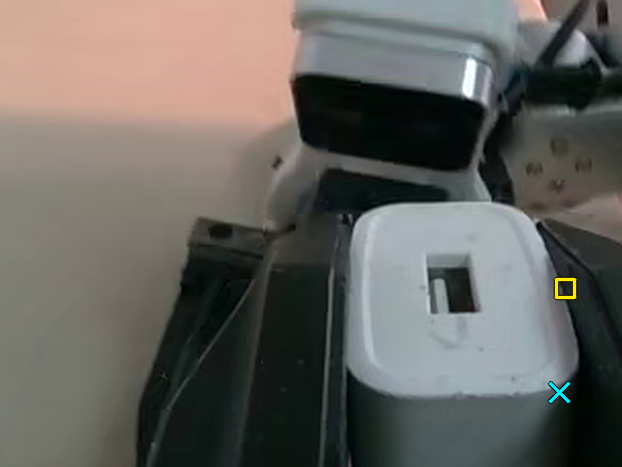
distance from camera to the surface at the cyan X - 2.7 in
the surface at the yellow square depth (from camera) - 3.2 in
